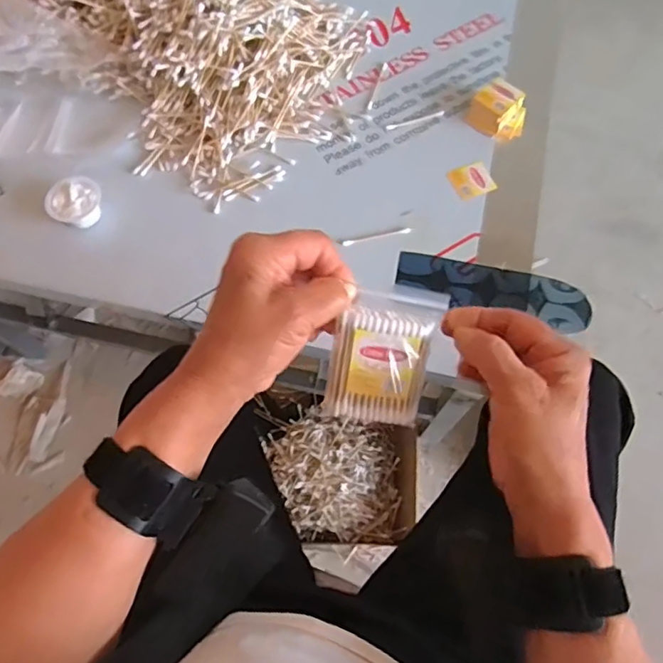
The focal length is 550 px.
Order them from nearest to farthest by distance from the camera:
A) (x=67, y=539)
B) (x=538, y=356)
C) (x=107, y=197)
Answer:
(x=67, y=539), (x=538, y=356), (x=107, y=197)

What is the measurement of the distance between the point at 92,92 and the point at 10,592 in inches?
22.16

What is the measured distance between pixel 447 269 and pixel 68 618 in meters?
0.433

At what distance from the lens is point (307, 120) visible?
62.2 cm

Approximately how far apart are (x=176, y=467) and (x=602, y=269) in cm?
106.4

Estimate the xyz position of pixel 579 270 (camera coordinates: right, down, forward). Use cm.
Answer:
(48.6, -11.9, 108.2)

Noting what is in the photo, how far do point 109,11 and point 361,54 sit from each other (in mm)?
294

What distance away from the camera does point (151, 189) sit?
1.966 feet

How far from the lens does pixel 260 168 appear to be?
599 millimetres

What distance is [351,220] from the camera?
58.5 cm

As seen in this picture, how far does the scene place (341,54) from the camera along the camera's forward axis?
654 mm

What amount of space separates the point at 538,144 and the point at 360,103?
0.676 feet

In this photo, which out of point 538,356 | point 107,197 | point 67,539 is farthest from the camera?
point 107,197

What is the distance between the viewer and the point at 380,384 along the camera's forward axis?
0.344 metres

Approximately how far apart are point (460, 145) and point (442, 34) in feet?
0.560

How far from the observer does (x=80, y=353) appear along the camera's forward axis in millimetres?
1005

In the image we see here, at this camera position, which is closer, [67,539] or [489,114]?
[67,539]

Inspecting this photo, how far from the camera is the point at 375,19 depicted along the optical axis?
2.233ft

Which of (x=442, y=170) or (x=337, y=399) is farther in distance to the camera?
(x=442, y=170)

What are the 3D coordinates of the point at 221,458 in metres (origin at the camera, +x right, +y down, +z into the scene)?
(-0.103, 0.119, 0.516)

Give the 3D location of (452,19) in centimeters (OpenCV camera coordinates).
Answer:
(15.1, -38.8, 68.7)

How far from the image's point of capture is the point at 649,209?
1.118m

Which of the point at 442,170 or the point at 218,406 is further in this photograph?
the point at 442,170
